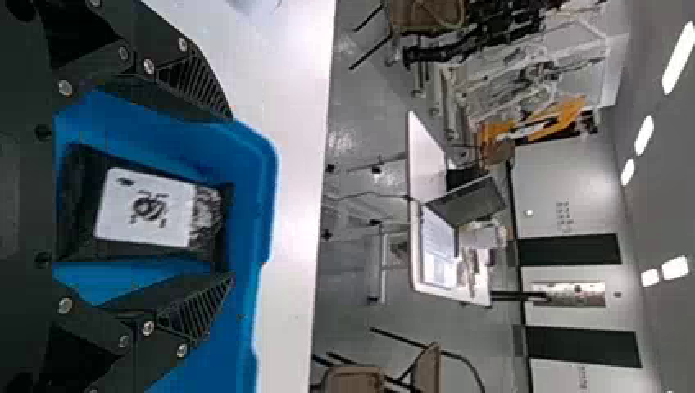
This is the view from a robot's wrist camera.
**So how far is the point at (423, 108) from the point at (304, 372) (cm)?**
355

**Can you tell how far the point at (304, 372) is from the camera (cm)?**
48

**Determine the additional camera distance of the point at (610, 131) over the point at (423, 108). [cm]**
307

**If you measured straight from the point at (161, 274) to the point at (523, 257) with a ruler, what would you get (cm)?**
794

